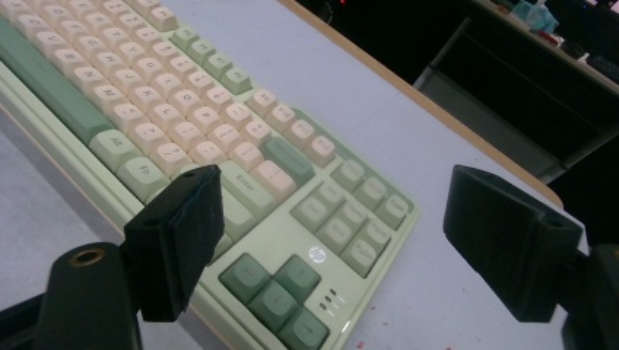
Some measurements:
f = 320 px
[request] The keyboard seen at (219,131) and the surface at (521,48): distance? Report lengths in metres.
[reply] 1.180
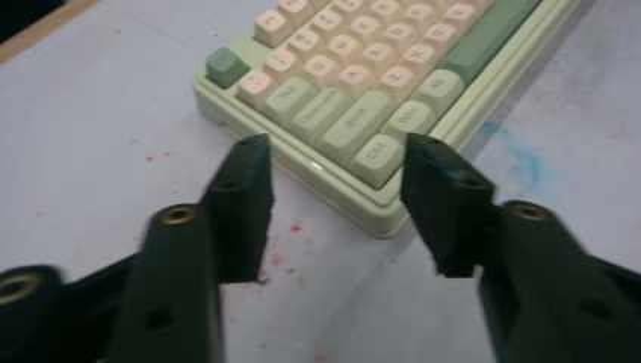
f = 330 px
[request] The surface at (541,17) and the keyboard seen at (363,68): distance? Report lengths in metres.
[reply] 0.102
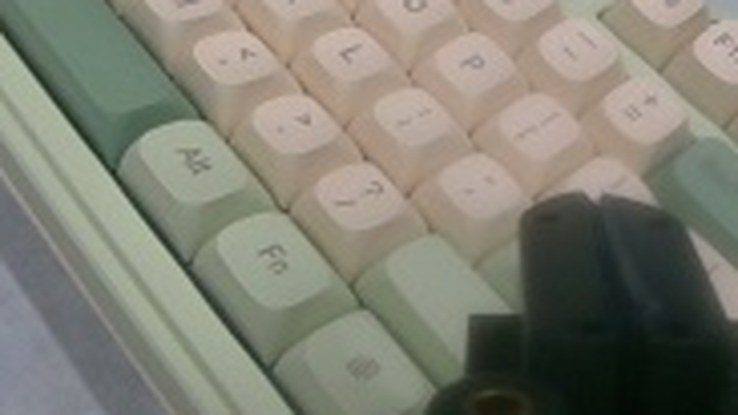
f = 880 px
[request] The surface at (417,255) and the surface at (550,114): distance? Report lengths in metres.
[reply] 0.043
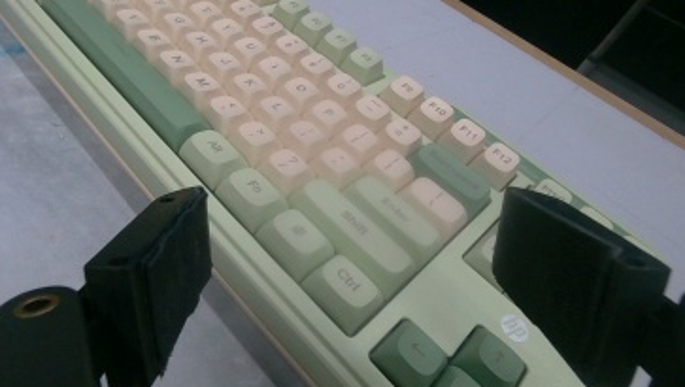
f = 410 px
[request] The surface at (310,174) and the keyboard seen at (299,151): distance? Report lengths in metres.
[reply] 0.014
